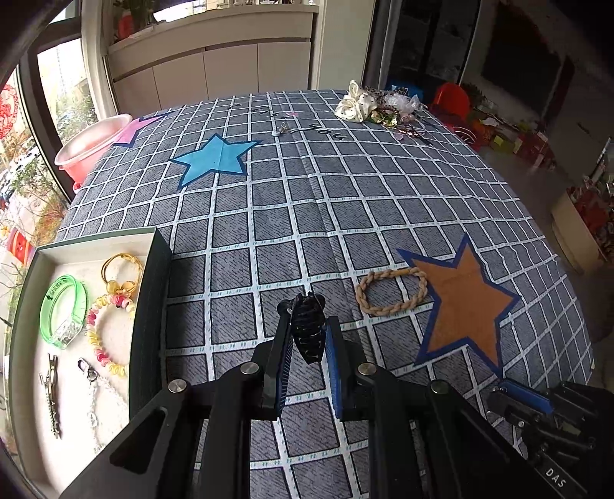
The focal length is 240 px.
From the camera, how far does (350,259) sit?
201mm

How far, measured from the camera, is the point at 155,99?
876mm

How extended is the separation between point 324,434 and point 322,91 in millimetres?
618

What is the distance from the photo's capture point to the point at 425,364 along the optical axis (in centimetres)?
15.3

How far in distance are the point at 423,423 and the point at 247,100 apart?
56.0cm

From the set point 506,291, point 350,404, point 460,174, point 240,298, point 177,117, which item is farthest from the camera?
point 177,117

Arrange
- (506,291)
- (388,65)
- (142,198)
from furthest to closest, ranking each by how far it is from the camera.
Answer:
(388,65), (142,198), (506,291)

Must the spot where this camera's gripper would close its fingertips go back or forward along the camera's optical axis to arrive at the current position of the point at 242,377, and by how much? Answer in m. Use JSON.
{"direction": "back", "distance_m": 0.055}

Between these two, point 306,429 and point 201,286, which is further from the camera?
point 201,286

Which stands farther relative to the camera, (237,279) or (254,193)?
(254,193)

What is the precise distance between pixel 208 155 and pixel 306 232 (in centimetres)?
19.2

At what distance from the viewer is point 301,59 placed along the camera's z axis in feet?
3.122

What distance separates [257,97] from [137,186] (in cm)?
33.6

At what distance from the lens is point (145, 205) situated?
221 millimetres

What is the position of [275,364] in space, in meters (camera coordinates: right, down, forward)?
(-0.013, 0.039, 0.084)

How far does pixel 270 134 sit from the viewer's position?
0.315 m

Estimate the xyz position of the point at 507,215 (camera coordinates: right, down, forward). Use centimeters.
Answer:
(31.2, -7.4, 27.3)

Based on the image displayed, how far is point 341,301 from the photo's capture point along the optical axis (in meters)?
0.177

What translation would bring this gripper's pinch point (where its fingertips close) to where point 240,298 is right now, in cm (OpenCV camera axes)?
(-5.2, -0.8, 4.2)

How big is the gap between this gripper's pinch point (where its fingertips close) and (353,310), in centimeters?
5.6

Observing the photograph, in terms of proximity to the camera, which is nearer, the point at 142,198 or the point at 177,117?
the point at 142,198

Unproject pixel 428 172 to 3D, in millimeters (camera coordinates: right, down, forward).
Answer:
(171, -130, 293)

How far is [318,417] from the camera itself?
13.1cm

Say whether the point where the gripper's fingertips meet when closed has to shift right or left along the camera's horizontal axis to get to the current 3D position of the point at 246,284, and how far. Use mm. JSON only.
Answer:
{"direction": "left", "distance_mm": 49}

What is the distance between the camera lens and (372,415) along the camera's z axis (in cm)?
6.1

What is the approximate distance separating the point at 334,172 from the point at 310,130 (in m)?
0.120

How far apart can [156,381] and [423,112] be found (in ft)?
2.328
